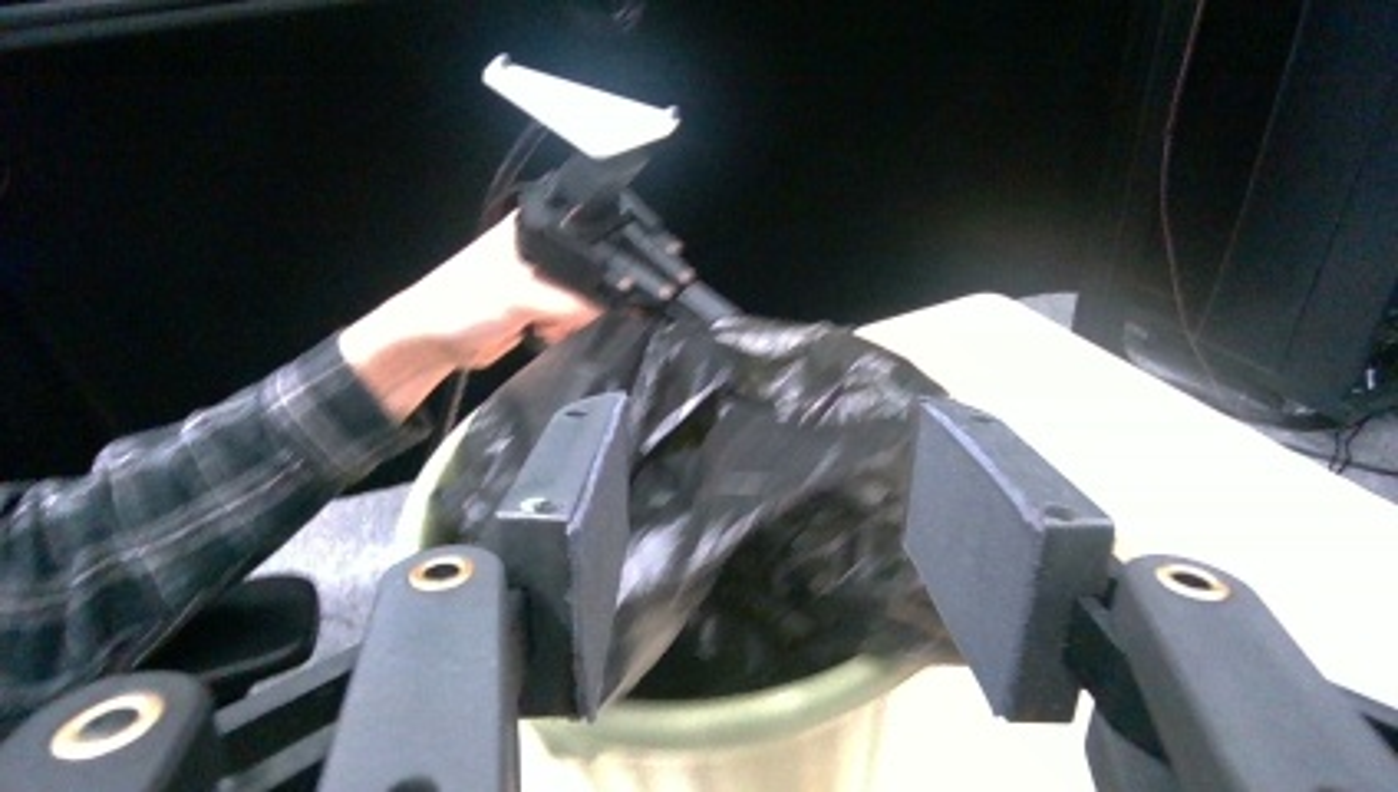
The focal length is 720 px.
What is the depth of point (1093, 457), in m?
0.54
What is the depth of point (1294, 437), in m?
1.52
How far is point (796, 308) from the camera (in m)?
1.38
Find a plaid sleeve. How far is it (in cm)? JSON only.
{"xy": [130, 539], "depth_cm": 37.7}
